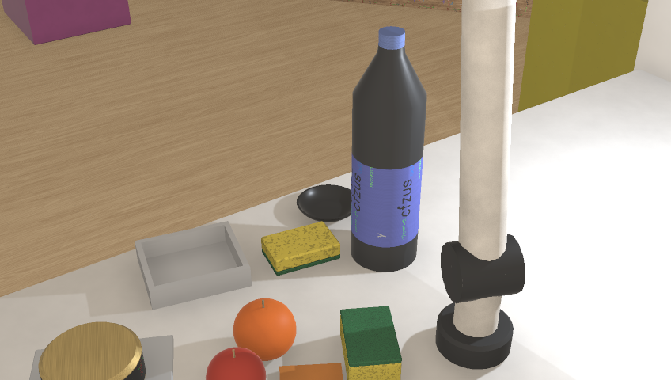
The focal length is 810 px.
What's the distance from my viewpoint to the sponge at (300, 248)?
It's roughly 1046 millimetres from the lens.
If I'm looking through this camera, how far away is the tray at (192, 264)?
That's 1053 millimetres.
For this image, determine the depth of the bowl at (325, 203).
1172 millimetres.
